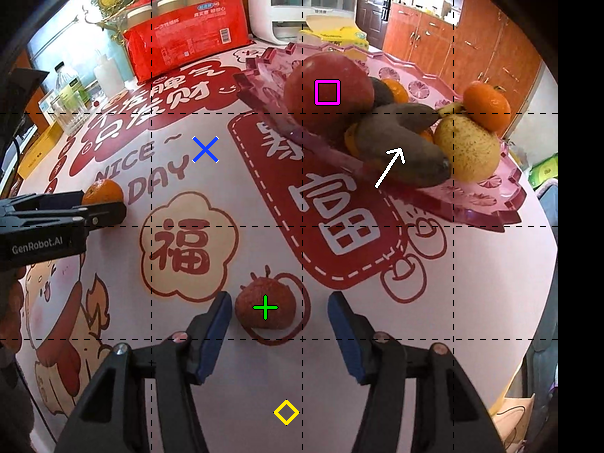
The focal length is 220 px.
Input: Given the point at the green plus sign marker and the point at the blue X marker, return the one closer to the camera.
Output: The point at the green plus sign marker.
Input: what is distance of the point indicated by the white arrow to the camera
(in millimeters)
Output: 71 mm.
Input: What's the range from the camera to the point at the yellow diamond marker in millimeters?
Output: 96 mm.
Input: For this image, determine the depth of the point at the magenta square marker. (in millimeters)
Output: 104 mm.
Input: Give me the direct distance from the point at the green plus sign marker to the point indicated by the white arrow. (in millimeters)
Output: 95 mm.
